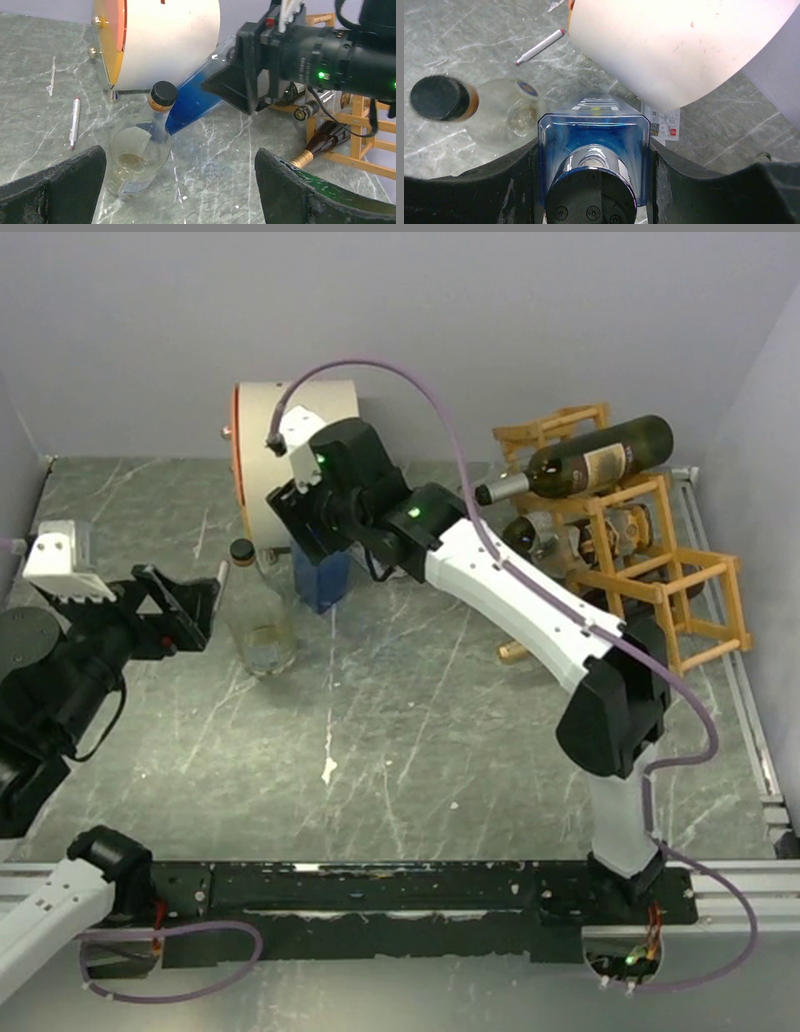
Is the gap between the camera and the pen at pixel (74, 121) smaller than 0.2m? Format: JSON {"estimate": false}
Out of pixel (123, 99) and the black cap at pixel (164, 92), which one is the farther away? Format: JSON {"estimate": "pixel (123, 99)"}
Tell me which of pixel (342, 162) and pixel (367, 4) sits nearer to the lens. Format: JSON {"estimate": "pixel (367, 4)"}
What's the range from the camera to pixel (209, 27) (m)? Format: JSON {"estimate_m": 0.447}
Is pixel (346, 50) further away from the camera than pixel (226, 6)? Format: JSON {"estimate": false}
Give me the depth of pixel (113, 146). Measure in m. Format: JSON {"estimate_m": 0.353}
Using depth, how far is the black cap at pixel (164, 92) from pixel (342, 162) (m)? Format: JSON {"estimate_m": 0.535}
